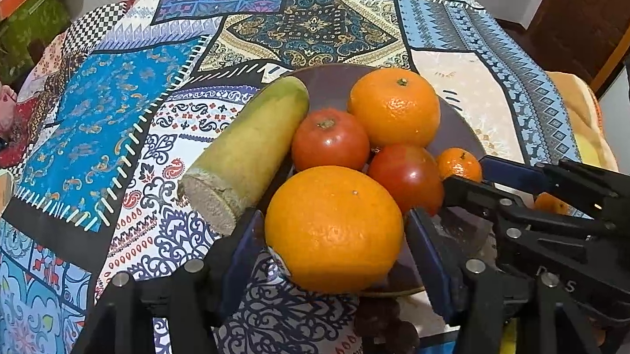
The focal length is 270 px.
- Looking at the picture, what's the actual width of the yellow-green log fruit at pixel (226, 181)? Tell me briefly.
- Close to 34mm.
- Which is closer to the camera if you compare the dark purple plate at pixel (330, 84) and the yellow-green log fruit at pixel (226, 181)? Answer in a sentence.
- The yellow-green log fruit is nearer.
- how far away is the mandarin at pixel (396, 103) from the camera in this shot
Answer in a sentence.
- I'd say 168mm.
